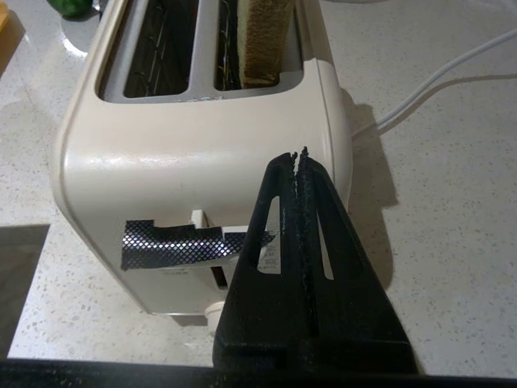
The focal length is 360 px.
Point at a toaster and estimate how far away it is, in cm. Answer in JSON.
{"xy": [170, 139], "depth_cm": 14.4}
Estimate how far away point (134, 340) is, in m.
0.263
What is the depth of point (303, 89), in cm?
15.3
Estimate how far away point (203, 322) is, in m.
0.267
